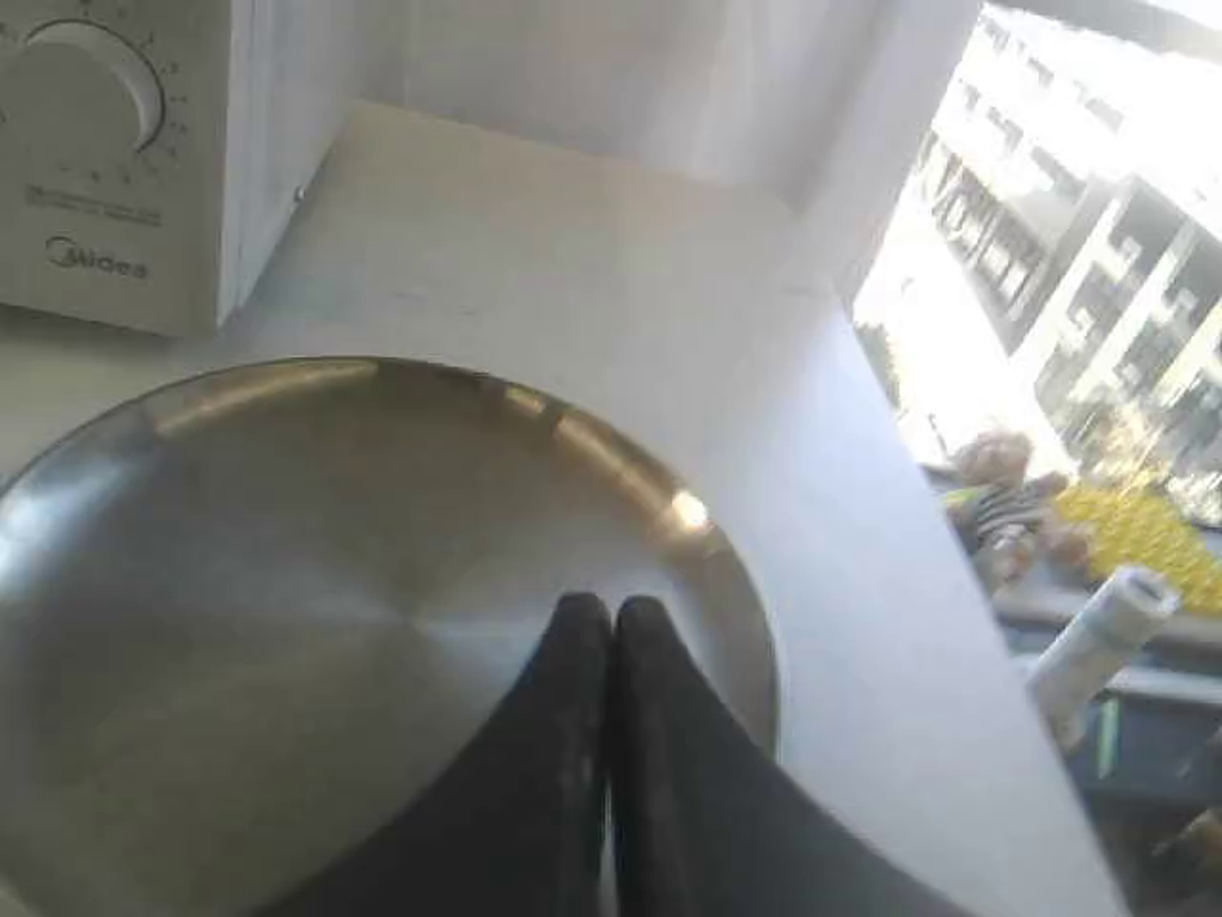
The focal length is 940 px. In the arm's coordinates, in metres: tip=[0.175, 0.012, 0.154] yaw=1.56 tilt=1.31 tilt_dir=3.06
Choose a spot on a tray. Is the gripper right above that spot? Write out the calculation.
Tray: at (285, 572)
Going straight down, the gripper lands: below the picture
Gap right in the picture ~ -0.069 m
Gap up in the picture ~ 0.148 m
Picture right, in the arm's axes = (cos(yaw), sin(yaw)) = (cos(1.56), sin(1.56)) = (0.011, 1.000)
Picture up, in the arm's axes = (-sin(yaw), cos(yaw)) = (-1.000, 0.011)
Move = gap right * picture right + gap up * picture up = -0.069 * (0.011, 1.000) + 0.148 * (-1.000, 0.011) = (-0.149, -0.067) m
Goal = tip + move = (0.175, 0.012) + (-0.149, -0.067) = (0.026, -0.055) m
Distance to move = sqrt((-0.149)**2 + (-0.067)**2) = 0.163 m
Lined up (within 0.02 m)? 0.163 >= 0.02, so no
